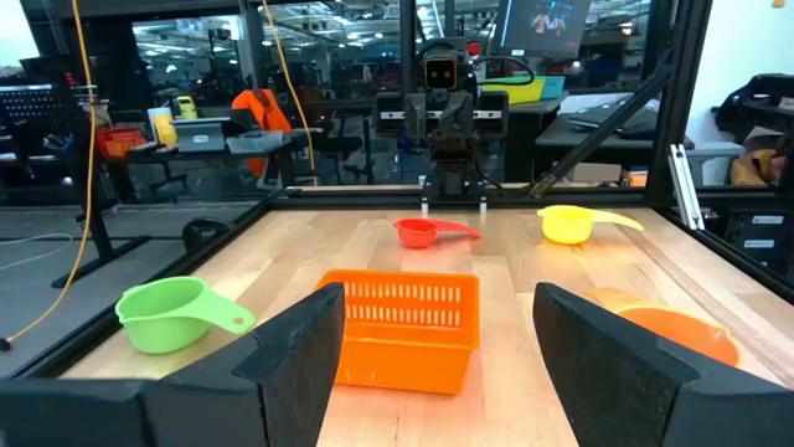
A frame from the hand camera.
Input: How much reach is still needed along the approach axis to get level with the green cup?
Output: Around 227 mm.
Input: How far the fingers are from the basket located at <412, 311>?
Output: Around 303 mm.
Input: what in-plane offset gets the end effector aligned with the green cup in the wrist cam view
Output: Left 223 mm / down 154 mm.
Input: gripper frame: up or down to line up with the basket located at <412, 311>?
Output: Down.
